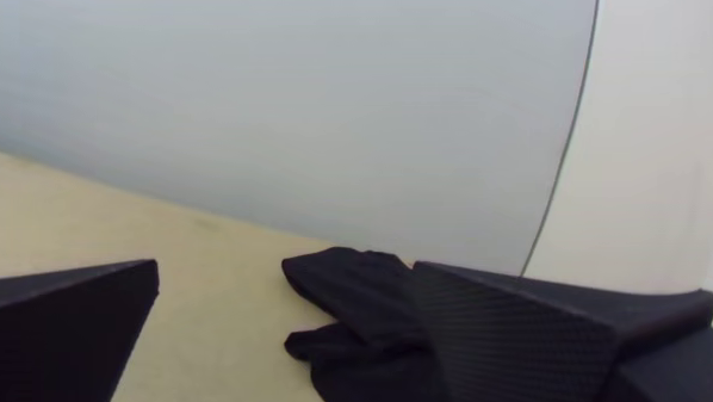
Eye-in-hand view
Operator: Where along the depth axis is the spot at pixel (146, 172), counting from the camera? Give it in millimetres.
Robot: Around 556 millimetres.
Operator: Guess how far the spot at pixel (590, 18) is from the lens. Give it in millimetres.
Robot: Around 656 millimetres.
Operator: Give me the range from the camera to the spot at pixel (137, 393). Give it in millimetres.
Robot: Around 210 millimetres.
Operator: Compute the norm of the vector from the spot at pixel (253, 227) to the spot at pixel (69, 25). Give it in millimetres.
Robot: Around 417 millimetres.
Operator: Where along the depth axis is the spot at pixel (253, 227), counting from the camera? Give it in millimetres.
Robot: Around 537 millimetres.
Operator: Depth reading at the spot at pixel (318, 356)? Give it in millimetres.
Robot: Around 304 millimetres.
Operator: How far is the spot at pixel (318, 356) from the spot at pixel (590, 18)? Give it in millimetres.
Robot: Around 770 millimetres.
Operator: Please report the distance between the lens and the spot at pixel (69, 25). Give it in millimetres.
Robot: Around 459 millimetres.
